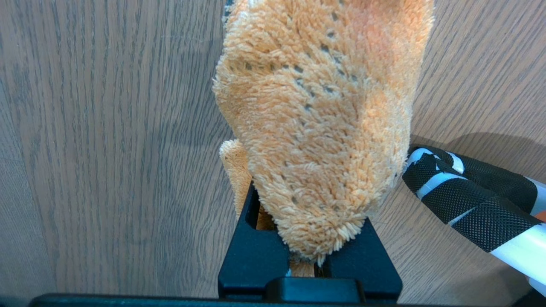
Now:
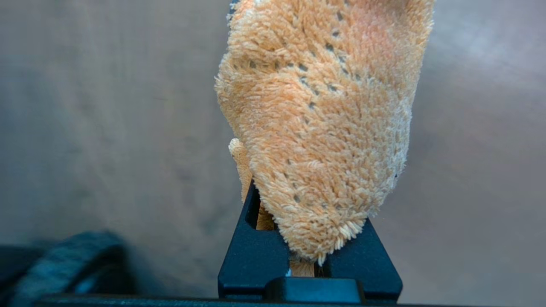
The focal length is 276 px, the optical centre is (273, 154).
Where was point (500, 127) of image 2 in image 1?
[152, 76]
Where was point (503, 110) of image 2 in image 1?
[145, 59]
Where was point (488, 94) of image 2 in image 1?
[125, 45]
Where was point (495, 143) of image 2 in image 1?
[157, 91]
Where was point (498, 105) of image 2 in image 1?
[138, 54]
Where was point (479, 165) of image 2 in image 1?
[153, 114]
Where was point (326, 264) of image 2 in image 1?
on the gripper
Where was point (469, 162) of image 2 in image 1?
[144, 113]
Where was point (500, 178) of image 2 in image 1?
[175, 123]
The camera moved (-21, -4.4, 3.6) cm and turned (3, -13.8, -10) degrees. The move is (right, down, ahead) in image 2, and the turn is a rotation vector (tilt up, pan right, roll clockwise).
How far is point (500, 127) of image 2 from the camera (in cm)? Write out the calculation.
Same point in image 1: (152, 76)
Lens distortion: small
Corrected for the turn = (152, 76) rotated by (-3, 13.8, 10) degrees = (238, 83)
Disparity in x = 238 - 500 = -262 px
Pixels from centre = 238 - 273 = -35 px
Depth = (focal length × move right - pixels from centre × move ahead) / disparity = (276 × (-21) - (-35) × 3.6) / (-262) = (-5796 - (-126)) / (-262) = -5670 / (-262) = 21.6 cm
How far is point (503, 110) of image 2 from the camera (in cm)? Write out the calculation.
Same point in image 1: (145, 59)
Lens distortion: small
Corrected for the turn = (145, 59) rotated by (-3, 13.8, 10) degrees = (235, 67)
Disparity in x = 235 - 503 = -268 px
Pixels from centre = 235 - 273 = -38 px
Depth = (focal length × move right - pixels from centre × move ahead) / disparity = (276 × (-21) - (-38) × 3.6) / (-268) = (-5796 - (-136.8)) / (-268) = -5659.2 / (-268) = 21.1 cm
